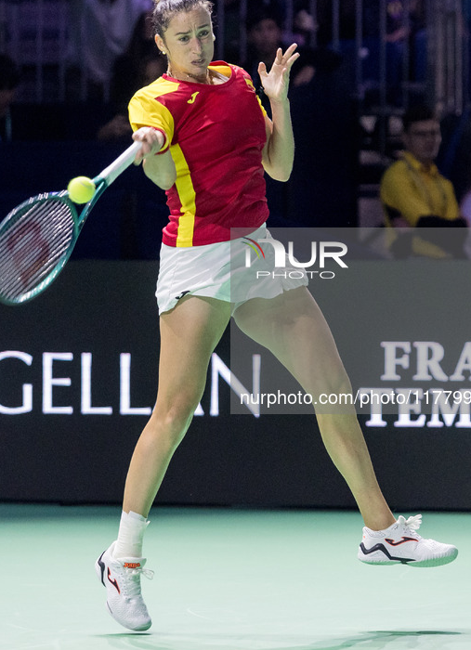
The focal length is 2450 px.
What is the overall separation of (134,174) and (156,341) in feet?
10.2

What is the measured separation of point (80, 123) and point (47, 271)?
28.2 ft

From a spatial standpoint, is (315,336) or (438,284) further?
(438,284)

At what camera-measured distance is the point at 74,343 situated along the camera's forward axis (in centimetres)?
1063

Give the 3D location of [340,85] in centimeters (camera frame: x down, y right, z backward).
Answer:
(-143, 63, -1458)

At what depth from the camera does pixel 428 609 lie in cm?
730

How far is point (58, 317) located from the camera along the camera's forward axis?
10632mm

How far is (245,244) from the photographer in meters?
6.87

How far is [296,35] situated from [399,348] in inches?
230

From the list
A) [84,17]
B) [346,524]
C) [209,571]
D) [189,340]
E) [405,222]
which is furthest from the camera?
[84,17]

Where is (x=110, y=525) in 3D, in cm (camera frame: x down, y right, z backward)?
(82, -52, -1007)

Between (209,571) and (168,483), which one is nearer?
(209,571)

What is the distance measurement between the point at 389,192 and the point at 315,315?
6.84m

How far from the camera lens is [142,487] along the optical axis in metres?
6.84

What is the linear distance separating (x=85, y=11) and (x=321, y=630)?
381 inches

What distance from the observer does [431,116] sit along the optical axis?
543 inches

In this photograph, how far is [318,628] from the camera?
692 cm

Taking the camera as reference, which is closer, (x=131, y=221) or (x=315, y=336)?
(x=315, y=336)

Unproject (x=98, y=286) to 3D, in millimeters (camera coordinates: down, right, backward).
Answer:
(-168, -594, -10640)

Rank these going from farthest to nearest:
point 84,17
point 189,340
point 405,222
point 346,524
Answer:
point 84,17 > point 405,222 > point 346,524 > point 189,340

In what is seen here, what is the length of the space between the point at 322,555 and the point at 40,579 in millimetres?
1265

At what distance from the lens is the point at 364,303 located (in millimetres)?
10430

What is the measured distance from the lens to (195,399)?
6.89 m
